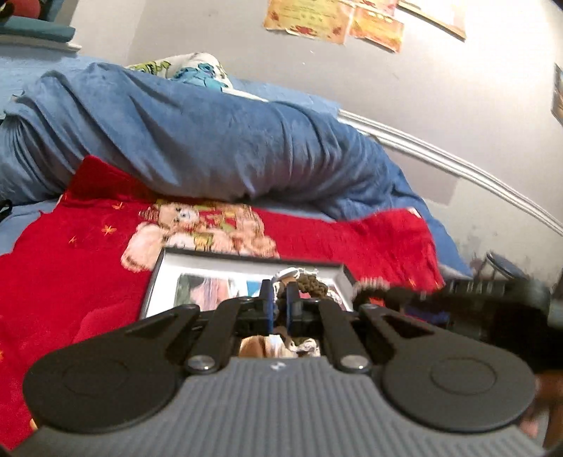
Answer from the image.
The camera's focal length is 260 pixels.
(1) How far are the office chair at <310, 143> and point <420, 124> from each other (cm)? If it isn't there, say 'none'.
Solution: none
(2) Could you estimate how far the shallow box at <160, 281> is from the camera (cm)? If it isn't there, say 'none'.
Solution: 34.8 centimeters
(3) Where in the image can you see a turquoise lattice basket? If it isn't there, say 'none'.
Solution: none
